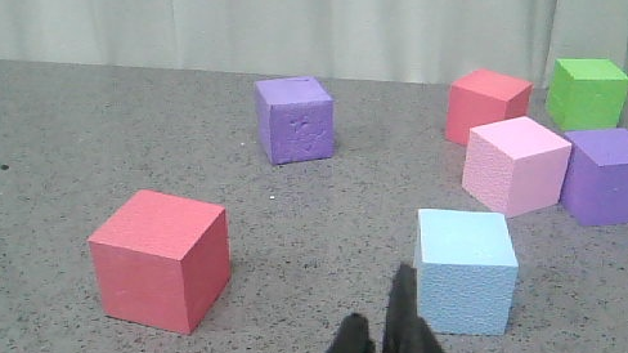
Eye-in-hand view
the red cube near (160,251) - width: 0.094 m.
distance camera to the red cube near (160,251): 0.371 m.
